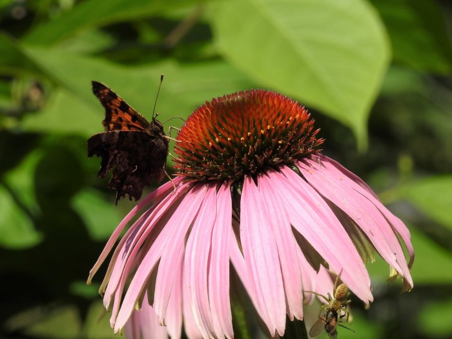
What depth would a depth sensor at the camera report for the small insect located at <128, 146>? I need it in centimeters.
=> Its depth is about 23.7 cm.
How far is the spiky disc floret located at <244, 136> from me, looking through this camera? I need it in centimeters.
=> Looks like 23.9 cm.
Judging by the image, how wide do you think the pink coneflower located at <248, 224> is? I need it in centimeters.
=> Around 6.3 cm, I'd say.
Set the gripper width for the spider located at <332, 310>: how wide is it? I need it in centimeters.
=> It measures about 1.1 cm.
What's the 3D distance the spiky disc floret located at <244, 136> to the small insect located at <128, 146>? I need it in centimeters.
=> That's roughly 2.7 cm.
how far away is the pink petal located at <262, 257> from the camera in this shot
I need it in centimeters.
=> I'd estimate 20.1 cm.
